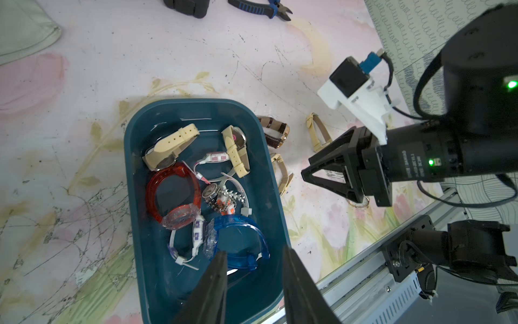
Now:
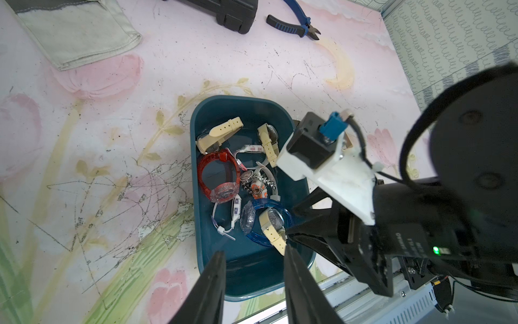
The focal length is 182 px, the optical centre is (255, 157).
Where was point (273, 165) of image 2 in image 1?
[240, 175]
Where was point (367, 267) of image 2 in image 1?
moved
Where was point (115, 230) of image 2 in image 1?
[43, 280]
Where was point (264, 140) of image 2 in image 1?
[228, 146]
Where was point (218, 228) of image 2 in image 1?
[177, 259]
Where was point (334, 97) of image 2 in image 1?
[310, 85]
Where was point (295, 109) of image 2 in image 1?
[267, 103]
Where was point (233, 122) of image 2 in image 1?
[185, 131]
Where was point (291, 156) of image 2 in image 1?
moved
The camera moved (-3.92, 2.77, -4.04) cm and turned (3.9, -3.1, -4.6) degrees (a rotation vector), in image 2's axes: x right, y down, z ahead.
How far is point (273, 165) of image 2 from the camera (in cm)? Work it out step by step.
Match in image 1: (240, 175)
Lens distortion: small
Without the rotation = (240, 175) rotated by (-3.9, 3.1, 4.6) degrees = (248, 187)
Shift in x = 248 − 273 = -25 px
Pixels from centre = 248 − 255 = -7 px
Depth = (focal length × move right − pixels from centre × move ahead) ÷ shift = (182 × (-3.92) − (-7) × (-4.04)) ÷ (-25) = (-713.44 − 28.28) ÷ (-25) = -741.72 ÷ (-25) = 29.7 cm
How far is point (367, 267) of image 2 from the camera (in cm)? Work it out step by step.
Match in image 1: it moved, so can't triangulate
Estimated depth ≈ 14.3 cm
